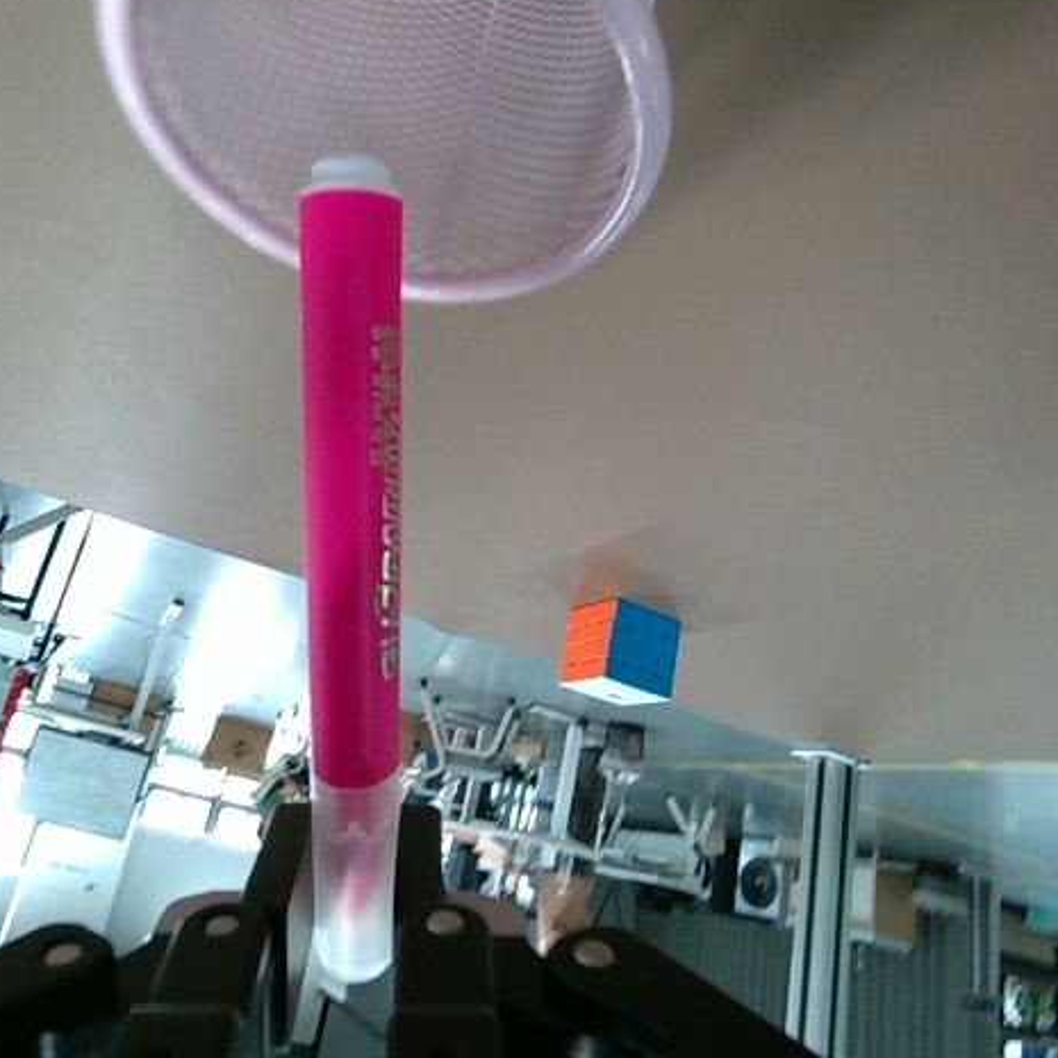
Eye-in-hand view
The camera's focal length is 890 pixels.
Whats the length of the magenta-pink felt marker
Answer in inches. Tell me briefly.

Estimated 5 inches.

